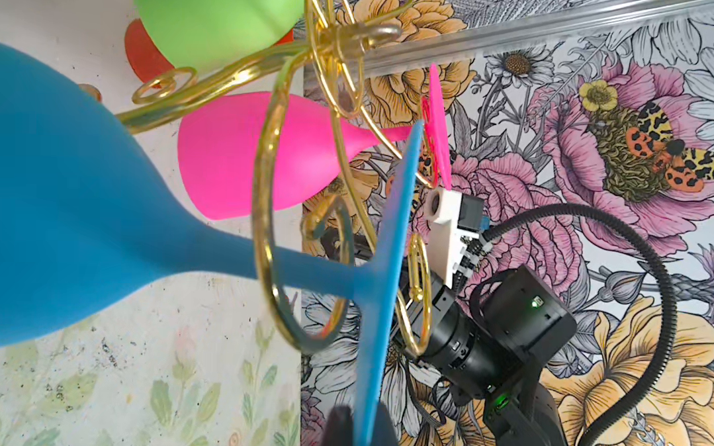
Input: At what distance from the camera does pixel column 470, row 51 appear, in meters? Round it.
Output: 0.88 meters
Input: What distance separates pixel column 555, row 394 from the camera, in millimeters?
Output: 770 millimeters
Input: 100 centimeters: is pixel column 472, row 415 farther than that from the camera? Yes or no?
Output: no
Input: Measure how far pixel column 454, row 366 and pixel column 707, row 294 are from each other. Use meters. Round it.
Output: 0.55 meters
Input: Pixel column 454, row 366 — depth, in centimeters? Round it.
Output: 42 centimeters
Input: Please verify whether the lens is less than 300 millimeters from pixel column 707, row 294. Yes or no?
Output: no
